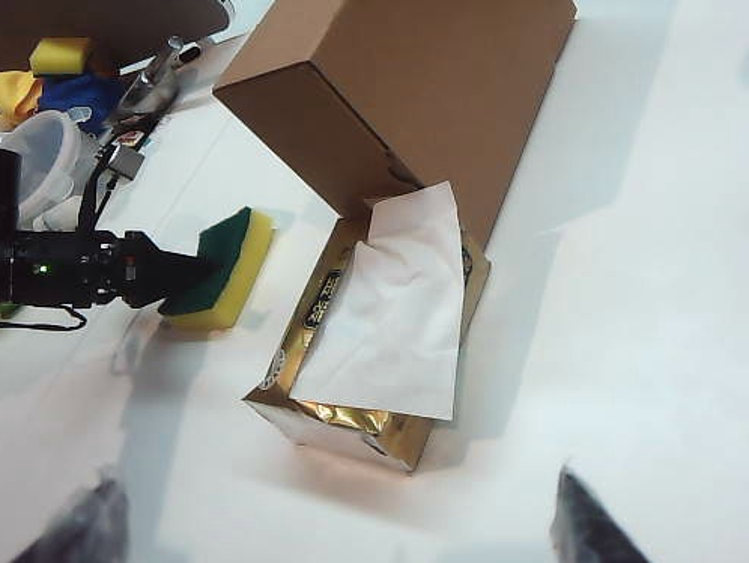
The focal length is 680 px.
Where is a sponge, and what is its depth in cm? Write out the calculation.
Location: (235, 243)
Edges: (189, 329), (256, 211)
Size in pixels = √((256 − 189)² + (329 − 211)²) = 136 px
True size ≈ 11.1 cm
Depth = focal length × true size / size in pixels = 680 × 11.1 / 136 = 55.5 cm
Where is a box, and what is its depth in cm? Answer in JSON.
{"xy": [394, 73], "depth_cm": 37.8}
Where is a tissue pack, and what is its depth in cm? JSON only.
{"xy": [388, 438], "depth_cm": 34.4}
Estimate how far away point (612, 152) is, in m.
0.430
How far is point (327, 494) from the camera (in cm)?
39.0
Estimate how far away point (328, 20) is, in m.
0.350
